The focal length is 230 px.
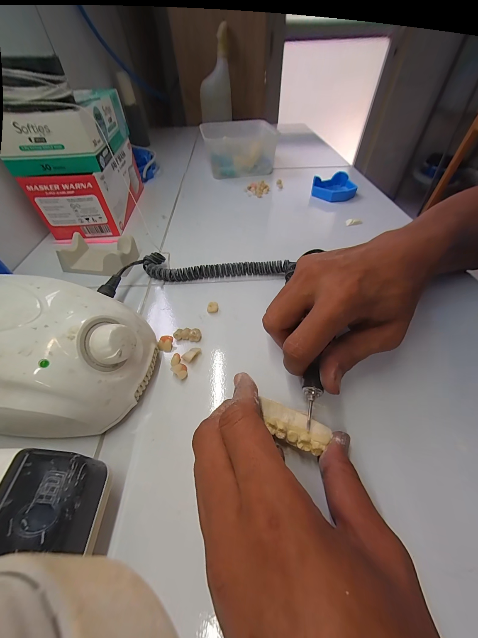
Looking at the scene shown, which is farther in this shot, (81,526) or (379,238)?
(379,238)

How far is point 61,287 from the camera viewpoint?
6.88 inches

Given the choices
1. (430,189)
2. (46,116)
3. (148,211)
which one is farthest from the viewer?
(430,189)

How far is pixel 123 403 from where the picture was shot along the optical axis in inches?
6.86

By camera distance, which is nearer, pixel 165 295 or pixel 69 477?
pixel 69 477

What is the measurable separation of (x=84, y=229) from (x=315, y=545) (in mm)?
428

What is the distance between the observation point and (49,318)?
0.155m

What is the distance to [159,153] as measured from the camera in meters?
0.939

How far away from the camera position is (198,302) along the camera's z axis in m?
0.272

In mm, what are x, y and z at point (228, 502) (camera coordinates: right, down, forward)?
(-5, 82, 104)

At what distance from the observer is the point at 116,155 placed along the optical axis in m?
0.358

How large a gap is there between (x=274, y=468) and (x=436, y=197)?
7.114ft

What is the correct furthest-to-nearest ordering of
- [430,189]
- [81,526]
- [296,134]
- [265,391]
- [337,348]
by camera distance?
[430,189], [296,134], [265,391], [337,348], [81,526]

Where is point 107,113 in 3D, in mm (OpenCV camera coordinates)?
(-185, -287, 326)

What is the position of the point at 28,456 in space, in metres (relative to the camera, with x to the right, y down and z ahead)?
(-0.102, 0.066, 0.113)

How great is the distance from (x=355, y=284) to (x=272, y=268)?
0.450ft

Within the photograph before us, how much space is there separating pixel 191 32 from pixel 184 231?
0.490m

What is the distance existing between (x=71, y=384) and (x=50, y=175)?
0.977 feet

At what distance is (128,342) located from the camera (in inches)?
6.55

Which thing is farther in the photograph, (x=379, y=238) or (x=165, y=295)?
(x=165, y=295)

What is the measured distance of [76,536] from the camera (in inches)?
4.34

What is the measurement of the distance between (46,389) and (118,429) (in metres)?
0.062

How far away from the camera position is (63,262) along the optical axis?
0.297 metres
